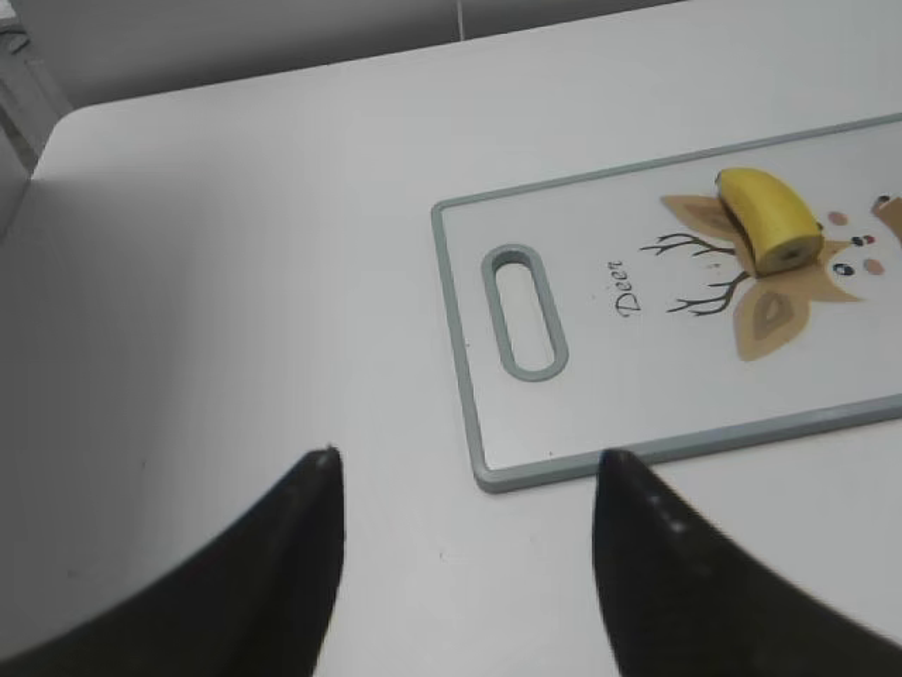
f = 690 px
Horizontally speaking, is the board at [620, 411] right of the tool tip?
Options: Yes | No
Yes
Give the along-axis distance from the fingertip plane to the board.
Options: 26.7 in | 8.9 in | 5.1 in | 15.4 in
8.9 in
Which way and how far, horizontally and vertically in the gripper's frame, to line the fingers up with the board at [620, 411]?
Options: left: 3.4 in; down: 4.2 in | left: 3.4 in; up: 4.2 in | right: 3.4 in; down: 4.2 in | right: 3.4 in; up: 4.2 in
right: 3.4 in; down: 4.2 in
